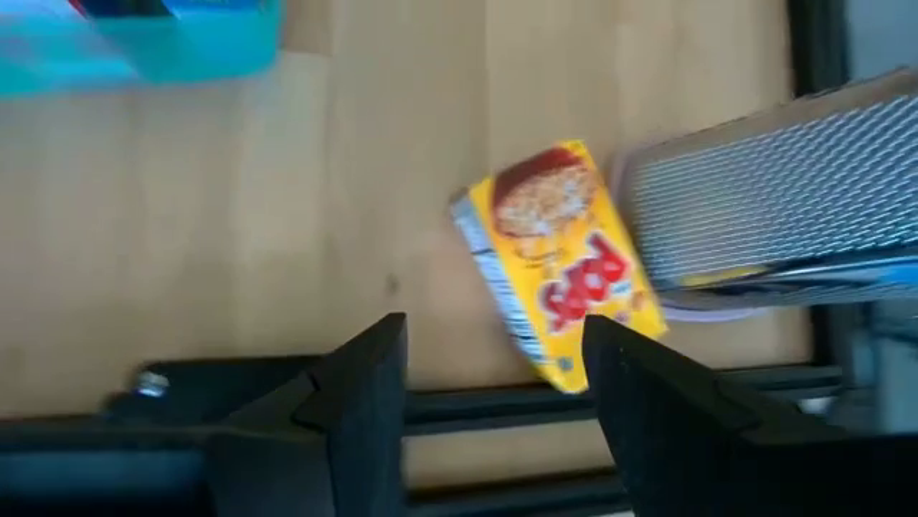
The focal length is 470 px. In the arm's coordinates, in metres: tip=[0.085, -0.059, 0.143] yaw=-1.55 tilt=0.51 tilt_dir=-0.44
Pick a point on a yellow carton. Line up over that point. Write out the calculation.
Yellow carton: pixel (565, 273)
Where the gripper would land: (407, 313)
Offset right in the picture ≈ 0.079 m
Offset up in the picture ≈ 0.022 m
Picture right, in the arm's axes = (cos(yaw), sin(yaw)) = (cos(-1.55), sin(-1.55)) = (0.021, -1.000)
Picture up, in the arm's axes = (-sin(yaw), cos(yaw)) = (1.000, 0.021)
Move = offset right × picture right + offset up × picture up = 0.079 × (0.021, -1.000) + 0.022 × (1.000, 0.021) = (0.024, -0.079) m
Target = tip + move = (0.085, -0.059) + (0.024, -0.079) = (0.109, -0.138) m
Distance to move = √(0.024² + (-0.079)²) = 0.083 m
Lined up to begin with (within 0.02 m)? 0.083 ≥ 0.02, so no
